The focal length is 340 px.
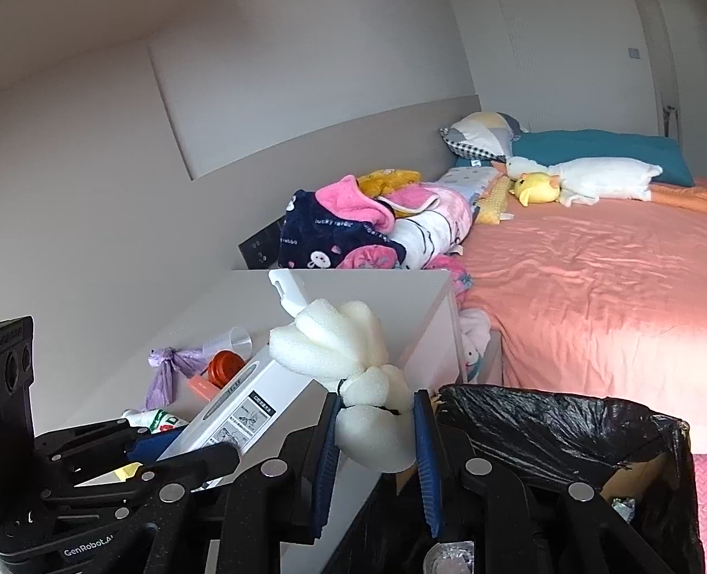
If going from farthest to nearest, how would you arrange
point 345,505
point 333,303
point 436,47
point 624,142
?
point 436,47 > point 624,142 > point 333,303 > point 345,505

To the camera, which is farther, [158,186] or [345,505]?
[158,186]

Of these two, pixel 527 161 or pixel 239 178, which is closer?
pixel 239 178

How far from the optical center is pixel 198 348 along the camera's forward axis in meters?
0.461

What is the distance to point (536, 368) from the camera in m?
0.744

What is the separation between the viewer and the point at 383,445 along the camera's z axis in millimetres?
99

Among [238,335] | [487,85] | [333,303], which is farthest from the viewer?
[487,85]

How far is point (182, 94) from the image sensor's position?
57.9 cm

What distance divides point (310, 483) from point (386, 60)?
157.2 cm

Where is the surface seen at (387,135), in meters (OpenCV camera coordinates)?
(0.125, -0.601, 1.252)

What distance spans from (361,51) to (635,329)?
1288 mm

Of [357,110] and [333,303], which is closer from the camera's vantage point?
[333,303]

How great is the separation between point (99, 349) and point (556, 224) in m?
1.373

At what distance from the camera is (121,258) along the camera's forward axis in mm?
522

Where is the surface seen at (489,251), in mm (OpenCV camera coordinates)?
(430, -120, 1027)

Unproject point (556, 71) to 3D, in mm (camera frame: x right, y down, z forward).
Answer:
(1532, -1760, 1940)

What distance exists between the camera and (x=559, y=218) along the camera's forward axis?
1108 mm

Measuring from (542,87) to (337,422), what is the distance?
9.753 ft

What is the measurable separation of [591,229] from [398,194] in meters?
0.704

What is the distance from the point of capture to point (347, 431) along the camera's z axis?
102 millimetres

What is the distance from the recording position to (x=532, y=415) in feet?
1.084

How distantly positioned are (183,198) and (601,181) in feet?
4.940

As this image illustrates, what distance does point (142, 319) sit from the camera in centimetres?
56.2
